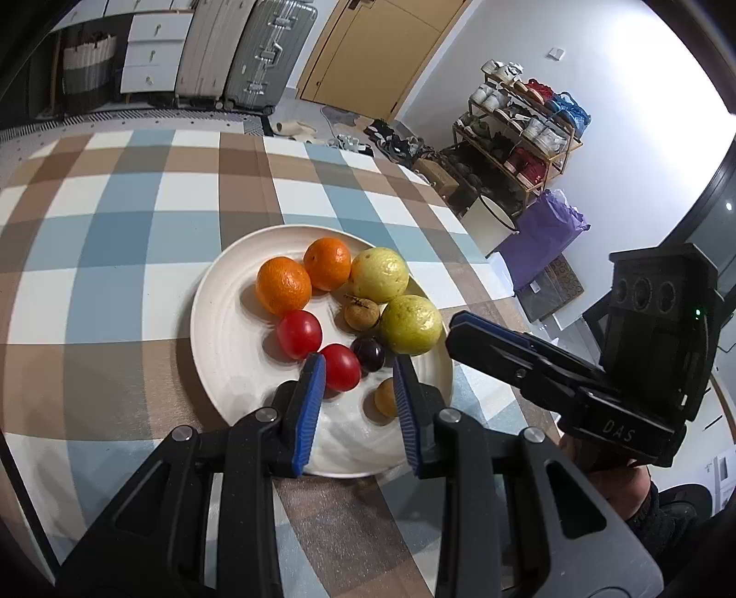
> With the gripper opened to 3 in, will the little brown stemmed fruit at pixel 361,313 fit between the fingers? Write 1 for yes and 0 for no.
1
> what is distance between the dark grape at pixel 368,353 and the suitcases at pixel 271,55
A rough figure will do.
79 in
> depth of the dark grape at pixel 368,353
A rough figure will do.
10 in
